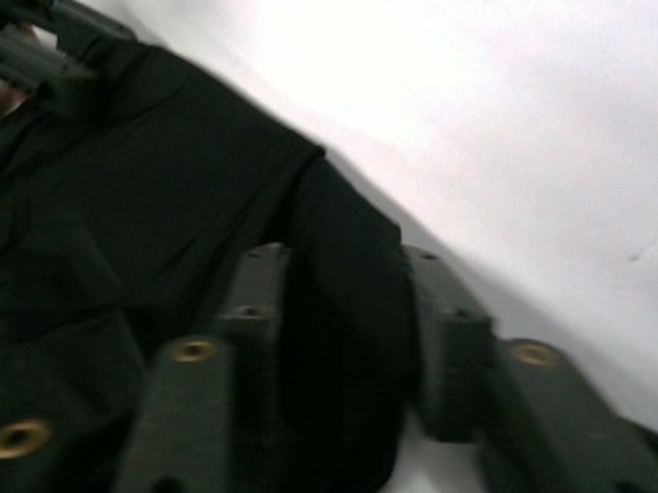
<question>Next, the distance between the spot at column 354, row 177 and the spot at column 202, row 116.
A) 11.2 centimetres
B) 7.5 centimetres
C) 5.0 centimetres</question>
<answer>B) 7.5 centimetres</answer>
<question>Compare the spot at column 375, row 79 with the spot at column 354, row 177: which one is closer to the camera?
A) the spot at column 354, row 177
B) the spot at column 375, row 79</question>
<answer>A) the spot at column 354, row 177</answer>
<question>The spot at column 216, row 241 further away than the spot at column 202, row 116?
A) No
B) Yes</question>
<answer>A) No</answer>
<question>depth of the spot at column 599, row 179
A) 10.5 centimetres
B) 35.3 centimetres
C) 19.3 centimetres</question>
<answer>A) 10.5 centimetres</answer>
